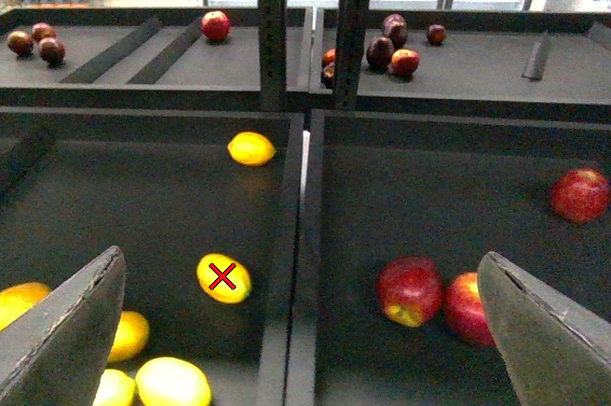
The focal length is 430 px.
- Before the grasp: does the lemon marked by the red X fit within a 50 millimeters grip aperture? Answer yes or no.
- No.
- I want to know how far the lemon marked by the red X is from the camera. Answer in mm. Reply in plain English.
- 550 millimeters, roughly.
